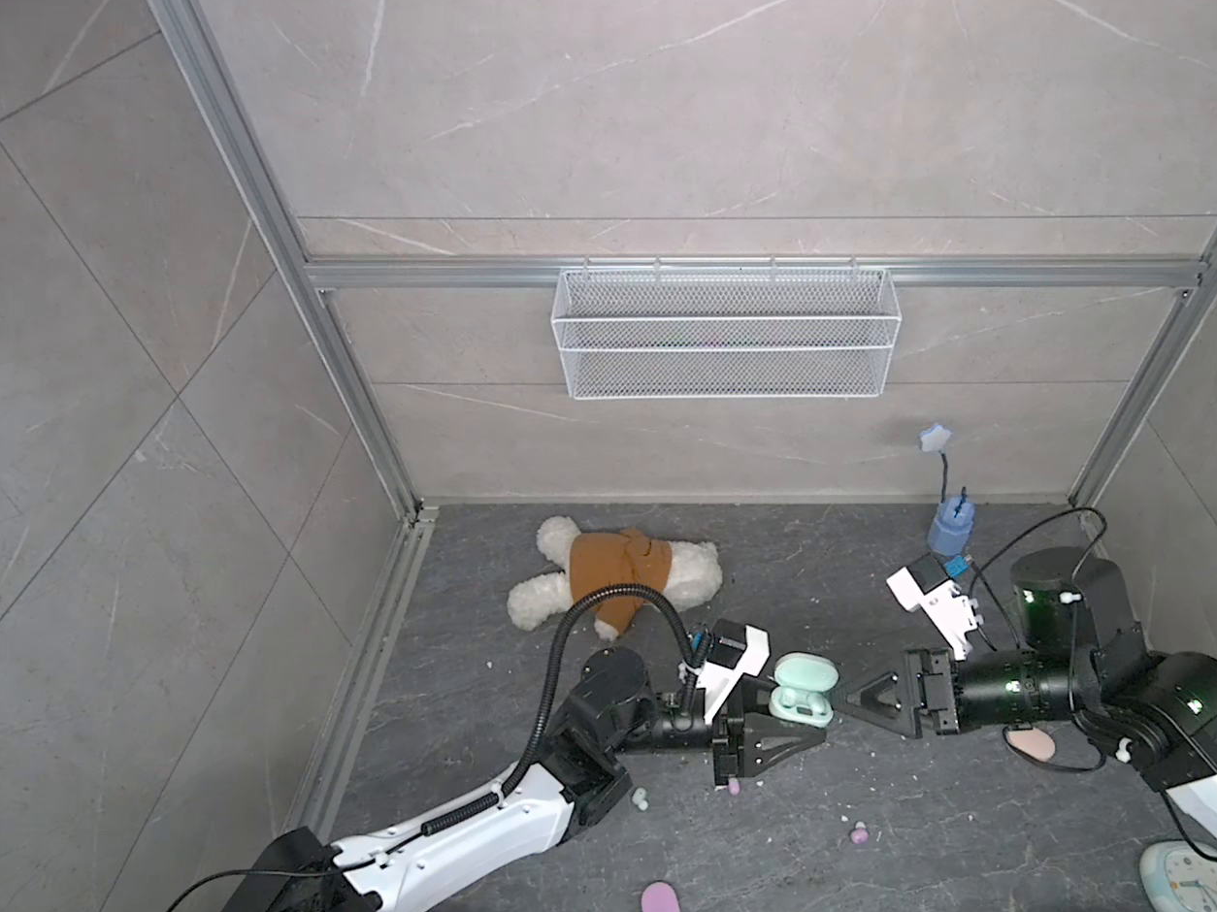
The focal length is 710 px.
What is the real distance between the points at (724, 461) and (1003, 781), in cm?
64.7
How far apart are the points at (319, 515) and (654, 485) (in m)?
0.522
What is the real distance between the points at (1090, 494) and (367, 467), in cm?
123.5
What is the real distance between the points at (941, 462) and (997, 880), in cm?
56.7
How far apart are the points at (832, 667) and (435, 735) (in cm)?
58.9
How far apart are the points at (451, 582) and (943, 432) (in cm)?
78.2
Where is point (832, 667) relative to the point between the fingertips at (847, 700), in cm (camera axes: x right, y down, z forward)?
-0.8, -2.4, 3.5
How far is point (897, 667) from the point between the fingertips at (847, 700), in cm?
9.2
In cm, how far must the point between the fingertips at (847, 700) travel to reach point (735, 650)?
11.3
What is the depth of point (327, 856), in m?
0.448
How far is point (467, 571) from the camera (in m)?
1.140
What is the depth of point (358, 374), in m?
1.049
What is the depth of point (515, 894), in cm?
82.8
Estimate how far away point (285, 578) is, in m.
0.922
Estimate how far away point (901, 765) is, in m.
0.930
